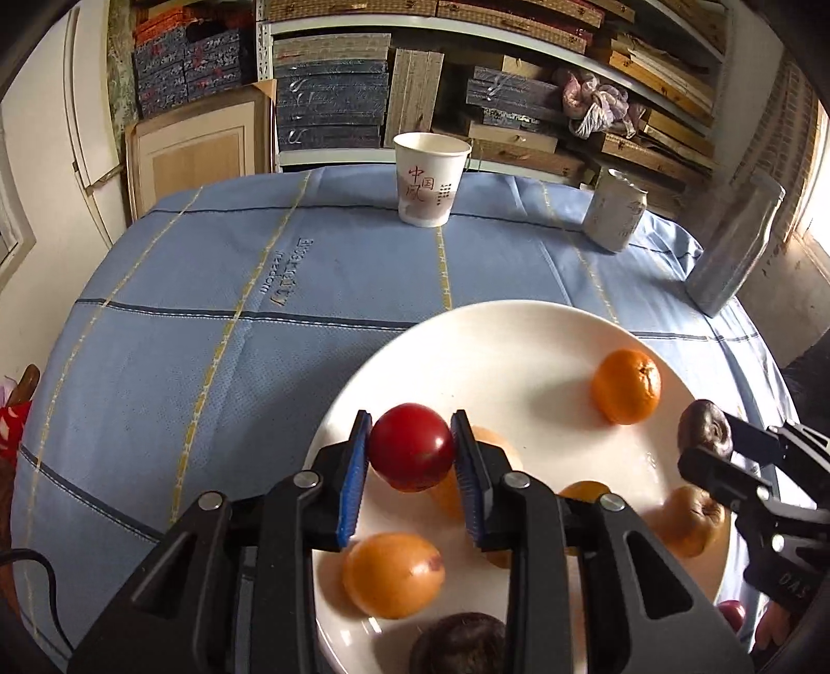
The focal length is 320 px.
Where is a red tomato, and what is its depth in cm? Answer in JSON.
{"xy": [410, 440], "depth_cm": 10.0}
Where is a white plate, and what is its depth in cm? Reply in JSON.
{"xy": [517, 363], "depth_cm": 18.9}
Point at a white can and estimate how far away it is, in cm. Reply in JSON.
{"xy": [618, 204], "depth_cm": 27.3}
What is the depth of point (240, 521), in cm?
6.5
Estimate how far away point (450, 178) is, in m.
0.261
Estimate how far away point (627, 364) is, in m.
0.153
